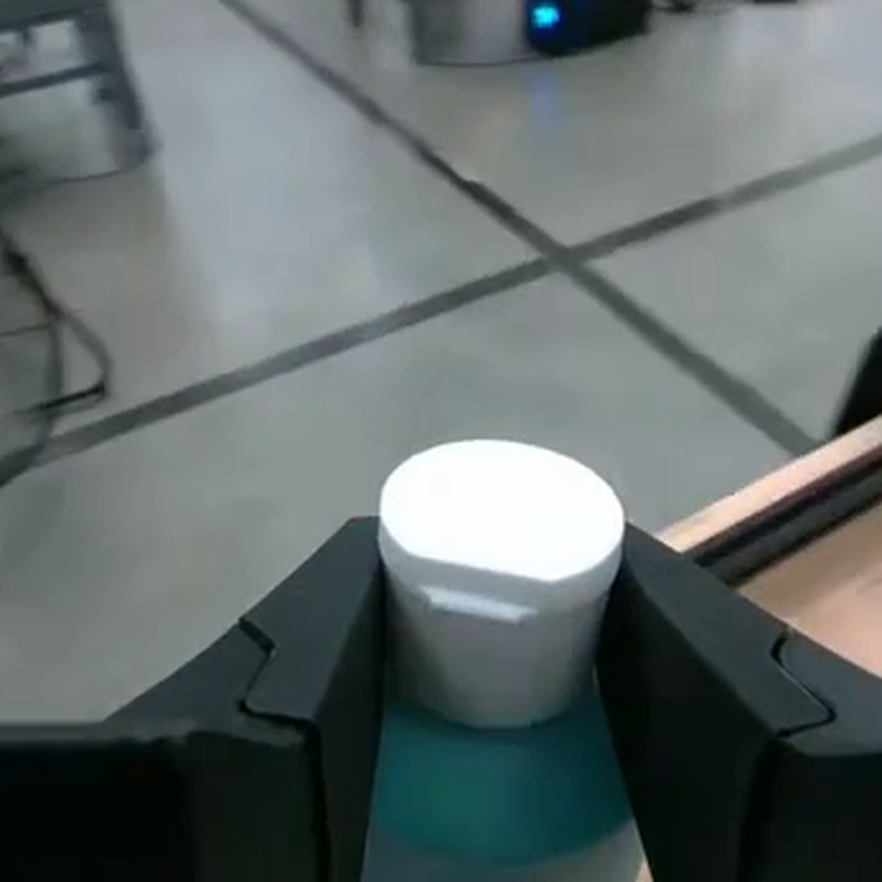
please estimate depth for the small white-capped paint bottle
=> Its depth is about 9.3 cm.
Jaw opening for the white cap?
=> I'd estimate 2.4 cm.
